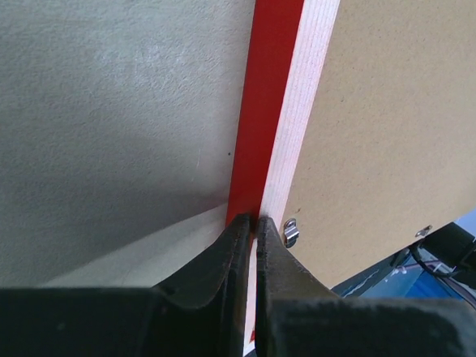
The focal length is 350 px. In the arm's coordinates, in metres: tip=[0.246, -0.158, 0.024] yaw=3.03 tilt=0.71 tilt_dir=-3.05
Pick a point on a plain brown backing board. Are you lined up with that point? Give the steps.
Plain brown backing board: pixel (450, 36)
Spot straight below the gripper: (236, 204)
Error right in the image ≈ 0.132 m
Error up in the image ≈ 0.049 m
Image right, in the arm's axes = (cos(yaw), sin(yaw)) = (cos(3.03), sin(3.03)) = (-0.994, 0.111)
Image up, in the arm's axes = (-sin(yaw), cos(yaw)) = (-0.111, -0.994)
Move = error right × image right + error up × image up = 0.132 × (-0.994, 0.111) + 0.049 × (-0.111, -0.994) = (-0.137, -0.034) m
Goal = tip + move = (0.246, -0.158) + (-0.137, -0.034) = (0.109, -0.192) m
Distance to move = √((-0.137)² + (-0.034)²) = 0.141 m
Lined up (within 0.02 m)? 0.141 ≥ 0.02, so no
